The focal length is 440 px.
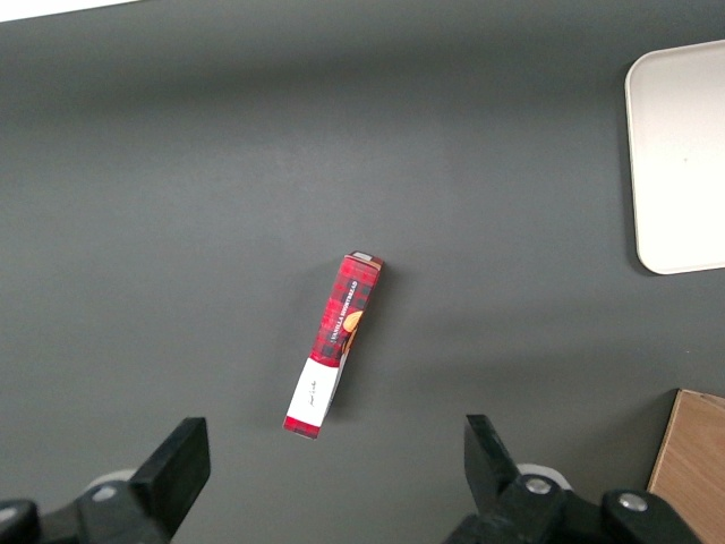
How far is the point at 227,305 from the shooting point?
1.879ft

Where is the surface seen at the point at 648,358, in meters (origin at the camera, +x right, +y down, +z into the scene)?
(0.361, 0.103, 0.557)

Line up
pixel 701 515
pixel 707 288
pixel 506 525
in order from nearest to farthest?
pixel 506 525 → pixel 701 515 → pixel 707 288

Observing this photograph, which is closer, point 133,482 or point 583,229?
point 133,482

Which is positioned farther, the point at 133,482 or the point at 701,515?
the point at 701,515

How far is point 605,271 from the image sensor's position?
54.7 cm

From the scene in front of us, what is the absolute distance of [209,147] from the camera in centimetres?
55.4

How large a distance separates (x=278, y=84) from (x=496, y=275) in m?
0.362

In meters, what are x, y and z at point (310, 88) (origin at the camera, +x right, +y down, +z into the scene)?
(-0.068, -0.233, 0.541)

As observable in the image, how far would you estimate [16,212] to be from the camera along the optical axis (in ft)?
1.880

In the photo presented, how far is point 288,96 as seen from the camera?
1.782ft

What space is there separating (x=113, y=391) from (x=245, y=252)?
266 mm

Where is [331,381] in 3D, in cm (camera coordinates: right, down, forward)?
(-3.9, 11.9, 50.4)

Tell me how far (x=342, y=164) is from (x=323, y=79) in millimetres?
106

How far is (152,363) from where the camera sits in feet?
1.925

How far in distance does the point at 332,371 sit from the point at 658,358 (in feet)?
1.363

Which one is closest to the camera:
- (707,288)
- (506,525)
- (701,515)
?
(506,525)

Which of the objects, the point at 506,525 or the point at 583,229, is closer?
the point at 506,525

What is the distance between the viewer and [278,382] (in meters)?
0.584

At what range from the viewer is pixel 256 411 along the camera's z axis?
0.589 meters

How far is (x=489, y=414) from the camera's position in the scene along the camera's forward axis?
0.607 metres

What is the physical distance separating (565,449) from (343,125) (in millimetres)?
508

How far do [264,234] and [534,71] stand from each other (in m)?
0.385
